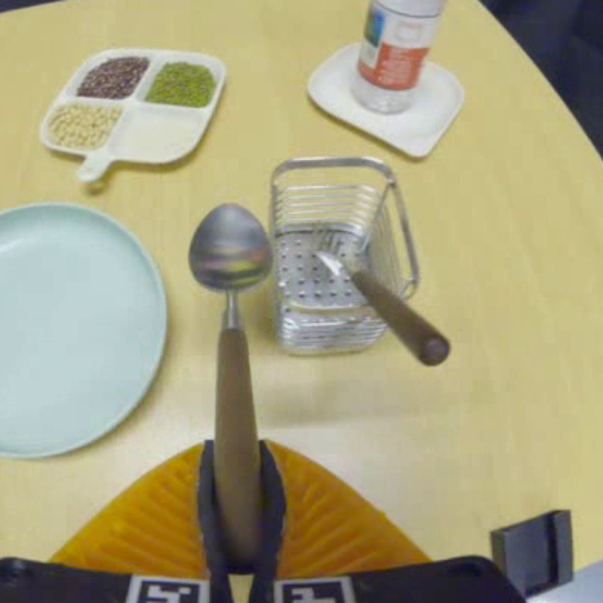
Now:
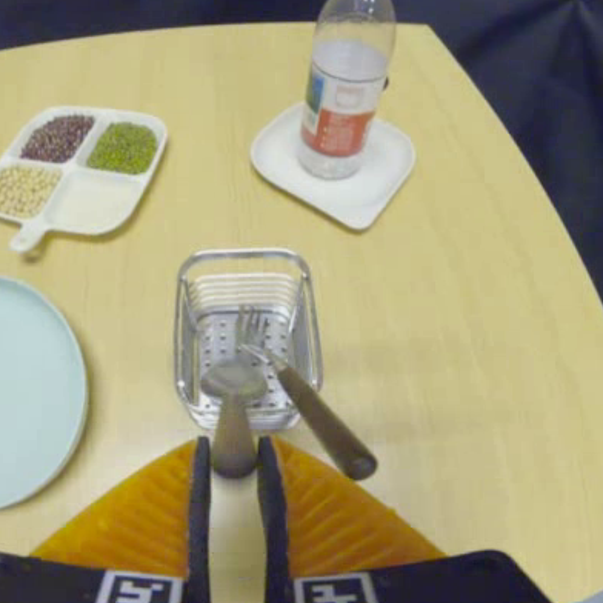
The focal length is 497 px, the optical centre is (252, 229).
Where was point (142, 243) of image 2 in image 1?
[208, 173]
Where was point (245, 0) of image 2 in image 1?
out of view
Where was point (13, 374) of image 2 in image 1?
[83, 304]
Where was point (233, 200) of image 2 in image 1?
[295, 134]
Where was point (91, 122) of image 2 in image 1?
[147, 62]
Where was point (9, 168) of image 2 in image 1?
[67, 106]
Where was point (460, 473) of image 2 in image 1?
[531, 388]
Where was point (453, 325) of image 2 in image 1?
[512, 248]
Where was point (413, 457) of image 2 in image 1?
[484, 378]
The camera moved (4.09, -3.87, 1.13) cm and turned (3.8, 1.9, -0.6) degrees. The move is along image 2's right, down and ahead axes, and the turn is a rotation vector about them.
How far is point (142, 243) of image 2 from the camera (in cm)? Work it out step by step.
Match in image 1: (208, 173)
Lens distortion: too large to triangulate
Depth: about 39.7 cm
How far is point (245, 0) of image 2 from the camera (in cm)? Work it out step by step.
Match in image 1: out of view, so can't triangulate
Depth: about 67.1 cm
